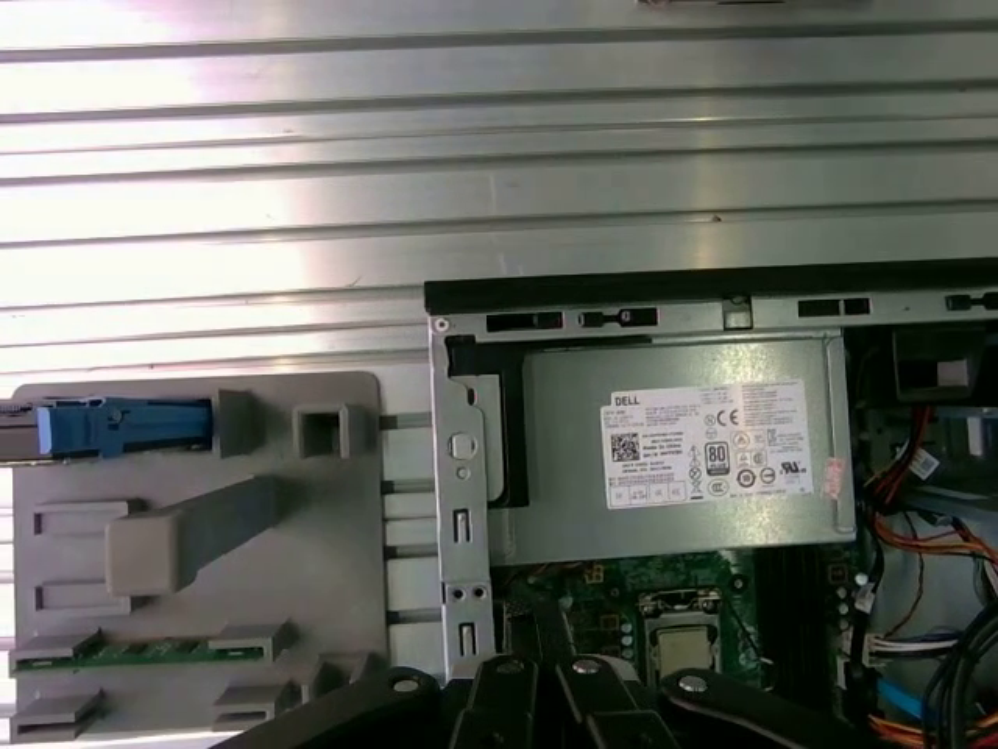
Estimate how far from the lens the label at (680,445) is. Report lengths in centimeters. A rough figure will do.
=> 23cm
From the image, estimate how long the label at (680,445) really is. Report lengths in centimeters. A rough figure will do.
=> 8cm
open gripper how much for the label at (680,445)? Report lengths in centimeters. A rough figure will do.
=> 4cm
